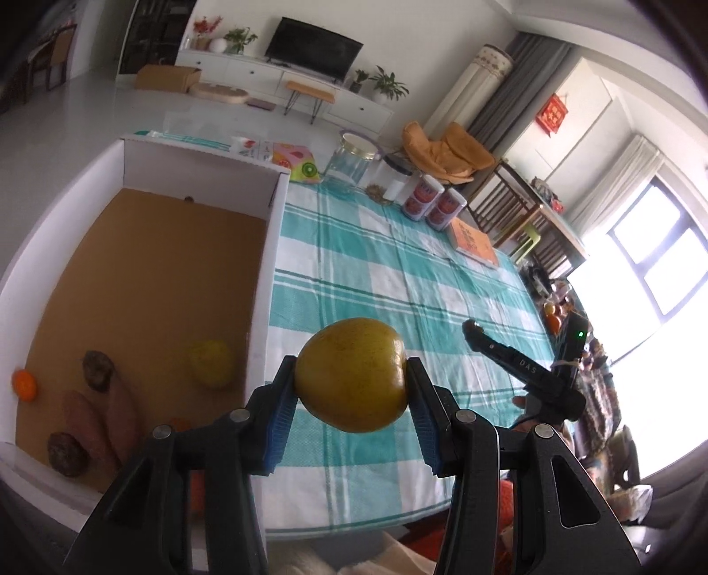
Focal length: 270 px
Estimate the true distance between the spot at [474, 162] and the spot at [375, 305].
Answer: 228.6 cm
At what distance from the camera does the spot at [375, 305] appear?
Answer: 45.1 cm
Is the spot at [278, 478] or is the spot at [209, 238] the farther one from the camera?
Answer: the spot at [209, 238]
Give me the depth of the spot at [497, 319].
Answer: 62.5 cm
Range to the spot at [474, 162]?
Answer: 208.4 cm
The spot at [354, 398] — depth?
Answer: 9.2 cm
Give the depth of the spot at [272, 82] relative to the camera.
Answer: 196.9 cm
